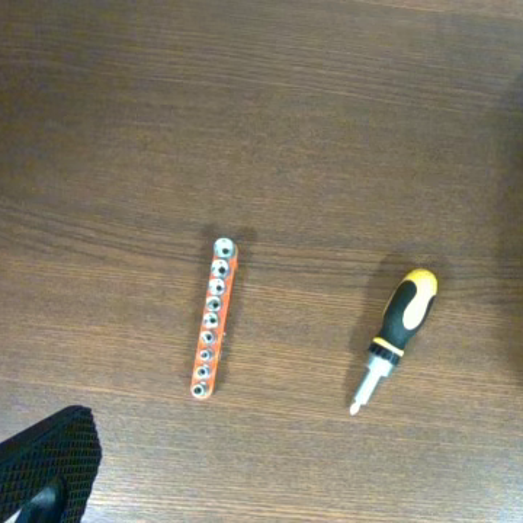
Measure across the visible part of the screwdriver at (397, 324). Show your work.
True size ~ 11.8 cm
Edge pixels: (350, 408), (429, 271)
Apparent size = sqrt((429 - 350)**2 + (408 - 271)**2) = 158 px
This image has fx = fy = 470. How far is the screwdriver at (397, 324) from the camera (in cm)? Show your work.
Depth = focal length * true size / apparent size = 470 * 11.8 / 158 = 35.1 cm
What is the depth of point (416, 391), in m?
0.360
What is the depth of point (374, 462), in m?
0.347
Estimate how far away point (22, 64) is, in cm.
41.7
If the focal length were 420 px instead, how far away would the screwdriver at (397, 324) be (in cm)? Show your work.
Depth = focal length * true size / apparent size = 420 * 11.8 / 158 = 31.4 cm
